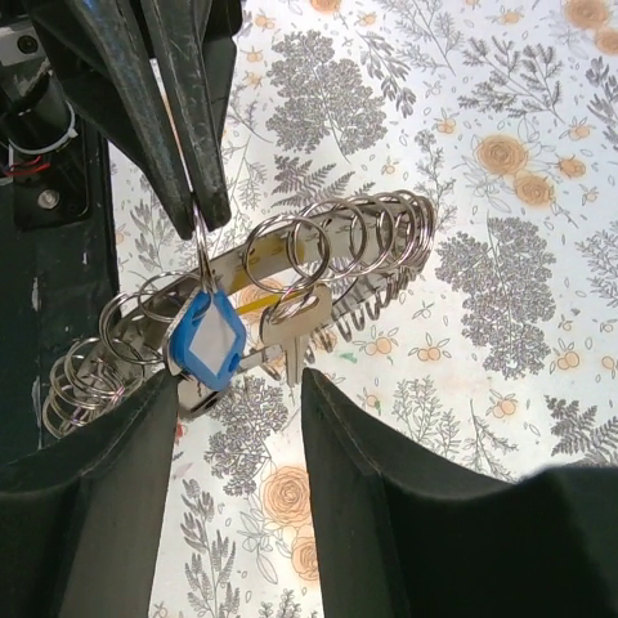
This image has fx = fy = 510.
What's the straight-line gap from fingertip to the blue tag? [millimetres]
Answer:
About 20 mm.
